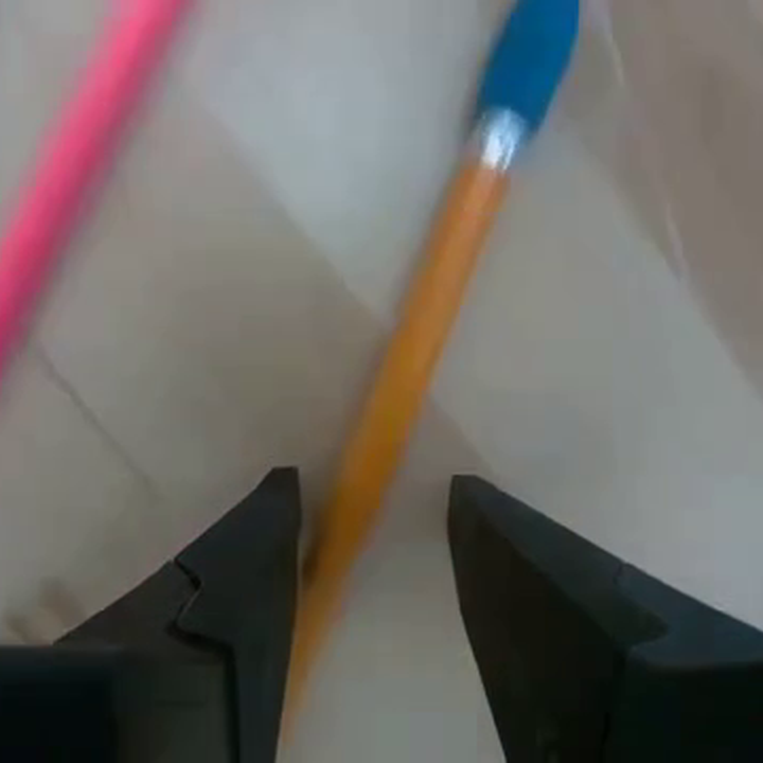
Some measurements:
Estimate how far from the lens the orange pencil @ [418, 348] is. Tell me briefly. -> It's 10.3 centimetres away.
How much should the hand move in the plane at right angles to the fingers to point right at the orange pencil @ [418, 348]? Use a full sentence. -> Move 0.6 centimetres right and 2.5 centimetres up to align with the orange pencil @ [418, 348].
